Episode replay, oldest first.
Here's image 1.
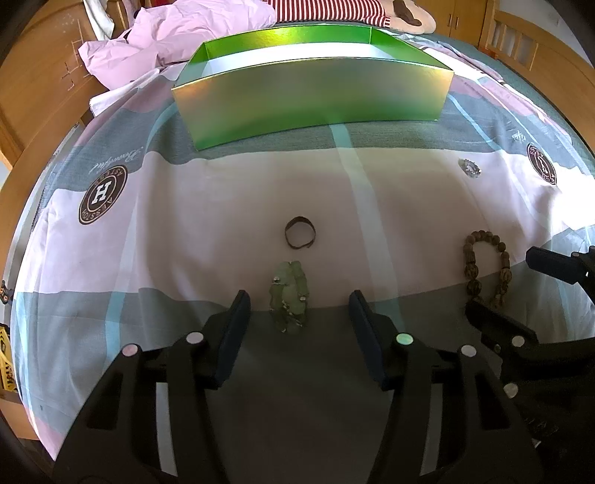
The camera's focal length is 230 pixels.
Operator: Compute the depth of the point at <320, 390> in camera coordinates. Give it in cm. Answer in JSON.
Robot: {"answer_cm": 10.1}
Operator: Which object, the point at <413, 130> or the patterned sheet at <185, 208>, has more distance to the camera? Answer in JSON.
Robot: {"answer": "point at <413, 130>"}
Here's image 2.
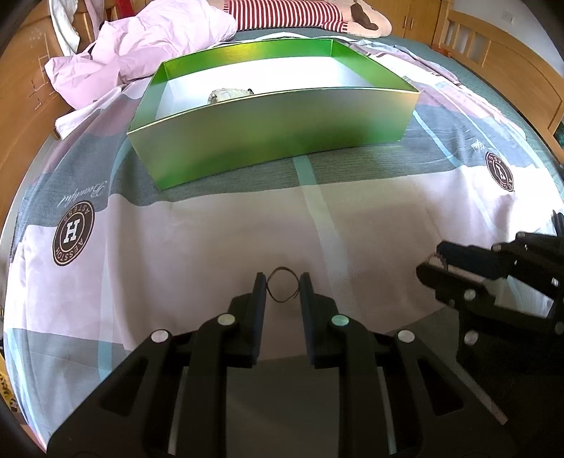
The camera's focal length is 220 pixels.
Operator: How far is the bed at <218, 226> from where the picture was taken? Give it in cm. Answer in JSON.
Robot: {"answer_cm": 16.6}
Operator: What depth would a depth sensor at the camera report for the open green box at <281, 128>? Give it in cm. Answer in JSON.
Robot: {"answer_cm": 16.8}
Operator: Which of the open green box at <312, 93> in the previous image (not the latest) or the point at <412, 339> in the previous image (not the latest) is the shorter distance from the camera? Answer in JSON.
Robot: {"answer": "point at <412, 339> in the previous image (not the latest)"}
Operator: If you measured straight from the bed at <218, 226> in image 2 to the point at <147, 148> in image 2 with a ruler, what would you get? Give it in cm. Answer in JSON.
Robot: {"answer_cm": 8.6}
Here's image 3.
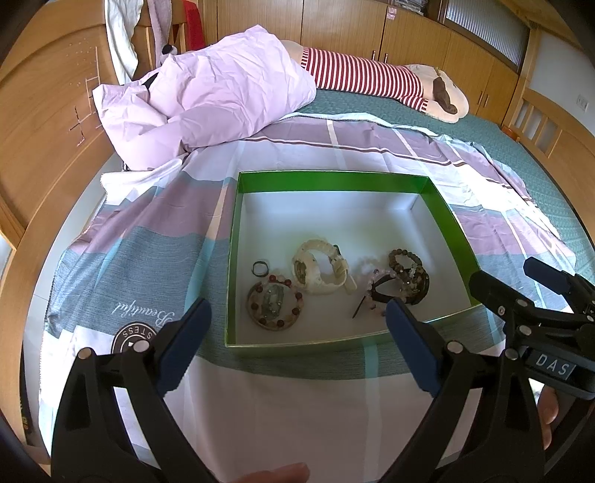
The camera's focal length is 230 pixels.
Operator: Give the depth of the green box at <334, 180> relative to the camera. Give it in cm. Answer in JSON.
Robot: {"answer_cm": 29.5}
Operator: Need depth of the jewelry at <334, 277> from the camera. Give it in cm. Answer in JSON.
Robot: {"answer_cm": 26.7}
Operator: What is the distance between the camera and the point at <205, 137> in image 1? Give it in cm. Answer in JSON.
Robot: {"answer_cm": 18.6}
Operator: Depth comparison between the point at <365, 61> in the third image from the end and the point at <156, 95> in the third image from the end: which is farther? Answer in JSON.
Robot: {"answer": "point at <156, 95> in the third image from the end"}
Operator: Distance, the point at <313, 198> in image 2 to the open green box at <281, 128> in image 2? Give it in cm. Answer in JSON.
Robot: {"answer_cm": 6.4}
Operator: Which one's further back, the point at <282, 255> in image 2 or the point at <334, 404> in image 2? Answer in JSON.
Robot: {"answer": "point at <282, 255> in image 2"}
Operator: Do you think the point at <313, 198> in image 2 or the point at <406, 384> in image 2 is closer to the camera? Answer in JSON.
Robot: {"answer": "point at <406, 384> in image 2"}
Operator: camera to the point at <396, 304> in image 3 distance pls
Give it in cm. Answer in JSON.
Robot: {"answer_cm": 9.9}
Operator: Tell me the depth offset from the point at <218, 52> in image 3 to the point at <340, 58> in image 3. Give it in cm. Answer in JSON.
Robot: {"answer_cm": 26.7}
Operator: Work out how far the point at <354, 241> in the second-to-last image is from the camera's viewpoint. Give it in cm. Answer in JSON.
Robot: {"answer_cm": 16.1}
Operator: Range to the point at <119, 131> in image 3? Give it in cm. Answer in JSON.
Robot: {"answer_cm": 30.7}
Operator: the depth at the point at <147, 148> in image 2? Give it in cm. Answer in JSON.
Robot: {"answer_cm": 13.9}
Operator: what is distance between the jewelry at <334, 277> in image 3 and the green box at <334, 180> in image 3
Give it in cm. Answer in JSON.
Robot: {"answer_cm": 12.7}
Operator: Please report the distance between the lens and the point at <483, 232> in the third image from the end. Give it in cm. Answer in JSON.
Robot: {"answer_cm": 13.9}
